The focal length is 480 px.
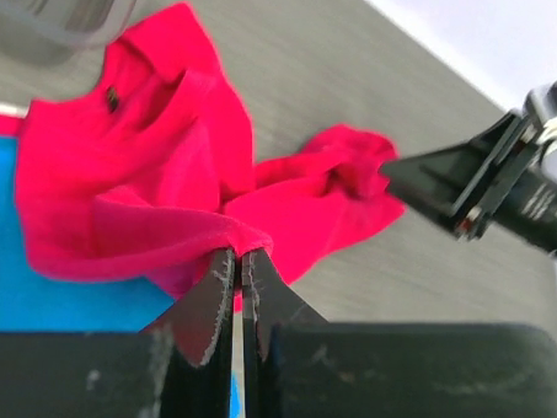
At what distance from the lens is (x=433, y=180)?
16.99 inches

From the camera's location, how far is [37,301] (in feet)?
0.890

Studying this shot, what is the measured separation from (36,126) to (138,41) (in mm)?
150

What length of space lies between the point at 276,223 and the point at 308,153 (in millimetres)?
110

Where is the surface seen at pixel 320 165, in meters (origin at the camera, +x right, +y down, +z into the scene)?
(0.042, -0.044, 0.491)

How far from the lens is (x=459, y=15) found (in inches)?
29.60

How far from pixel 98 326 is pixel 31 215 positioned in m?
0.079

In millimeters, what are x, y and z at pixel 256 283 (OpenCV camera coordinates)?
(-5, 17, 109)

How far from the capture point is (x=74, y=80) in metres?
0.399

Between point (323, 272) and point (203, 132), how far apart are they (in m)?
0.223

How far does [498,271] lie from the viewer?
0.742 metres

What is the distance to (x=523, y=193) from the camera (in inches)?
16.06

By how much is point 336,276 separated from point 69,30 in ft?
1.172

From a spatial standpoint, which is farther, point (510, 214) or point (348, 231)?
point (348, 231)

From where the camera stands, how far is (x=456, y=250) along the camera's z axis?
0.688 metres

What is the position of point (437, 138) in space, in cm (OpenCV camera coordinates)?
(23.9, -10.7, 73.8)

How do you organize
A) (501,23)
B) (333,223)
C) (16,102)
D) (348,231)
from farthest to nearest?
1. (501,23)
2. (348,231)
3. (333,223)
4. (16,102)

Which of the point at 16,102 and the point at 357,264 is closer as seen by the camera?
the point at 16,102

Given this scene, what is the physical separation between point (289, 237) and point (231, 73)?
0.200 metres

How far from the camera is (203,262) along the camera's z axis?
6.04 inches

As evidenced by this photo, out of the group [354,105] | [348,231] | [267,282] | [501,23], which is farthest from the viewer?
[501,23]

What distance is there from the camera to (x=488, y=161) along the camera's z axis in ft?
1.333

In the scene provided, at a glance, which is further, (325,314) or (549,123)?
(325,314)
